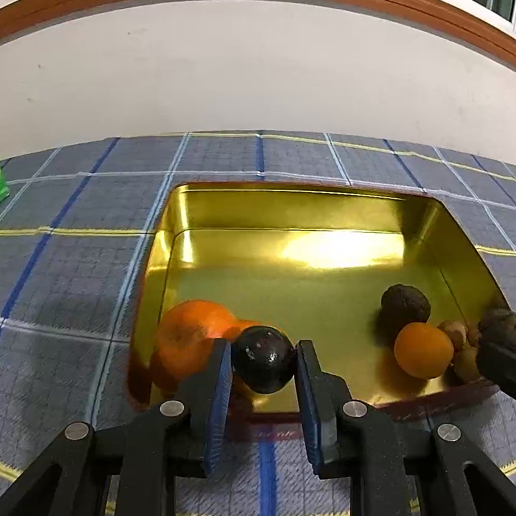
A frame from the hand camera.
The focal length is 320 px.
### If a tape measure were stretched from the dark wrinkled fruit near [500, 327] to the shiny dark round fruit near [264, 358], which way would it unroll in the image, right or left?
left

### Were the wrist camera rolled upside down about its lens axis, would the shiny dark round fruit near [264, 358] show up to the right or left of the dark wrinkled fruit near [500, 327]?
right

